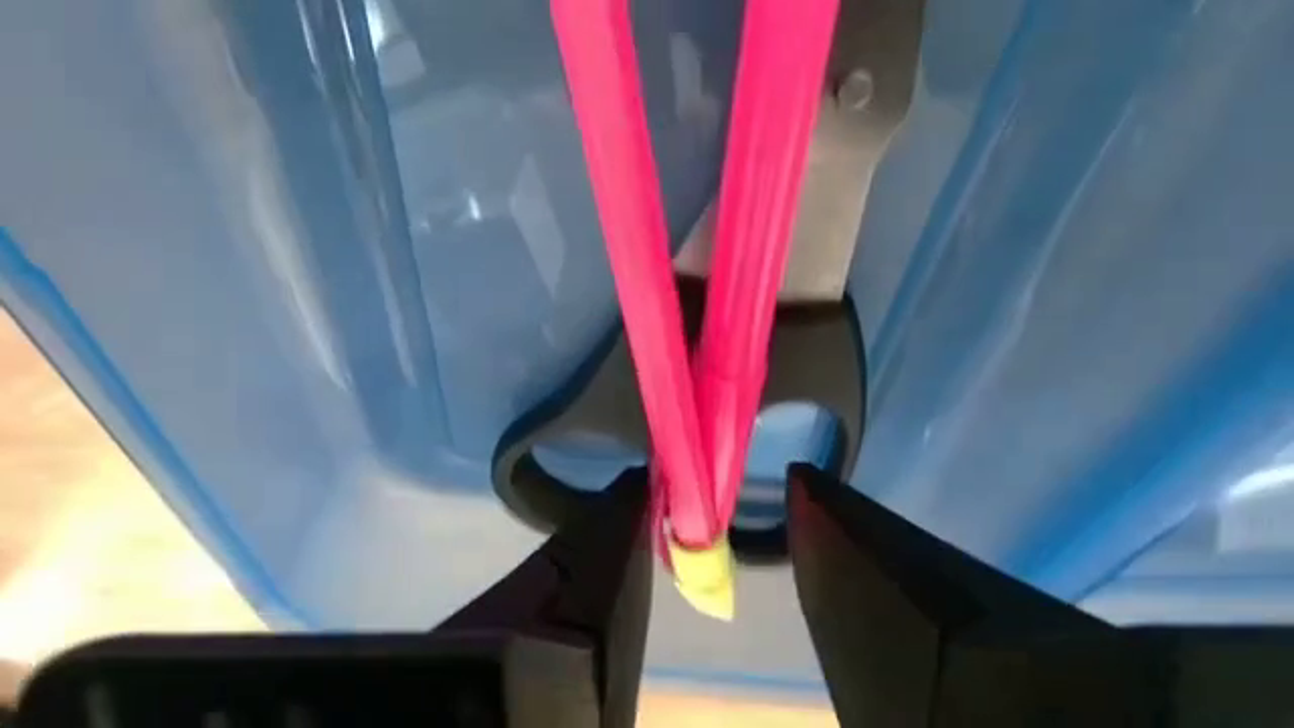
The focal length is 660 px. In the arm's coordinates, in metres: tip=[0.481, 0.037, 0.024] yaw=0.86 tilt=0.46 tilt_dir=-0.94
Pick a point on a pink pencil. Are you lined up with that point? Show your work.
Pink pencil: at (678, 344)
Where the gripper would land: (712, 485)
Error right in the picture: about -0.007 m
Error up in the picture: about 0.027 m
Picture right, in the arm's axes = (cos(yaw), sin(yaw)) = (cos(0.86), sin(0.86)) = (0.652, 0.758)
Picture up, in the arm's axes = (-sin(yaw), cos(yaw)) = (-0.758, 0.652)
Move = error right * picture right + error up * picture up = -0.007 * (0.652, 0.758) + 0.027 * (-0.758, 0.652) = (-0.025, 0.012) m
Goal = tip + move = (0.481, 0.037) + (-0.025, 0.012) = (0.456, 0.049) m
Distance to move = sqrt((-0.025)^2 + 0.012^2) = 0.028 m
Lined up (within 0.02 m)? 0.028 >= 0.02, so no
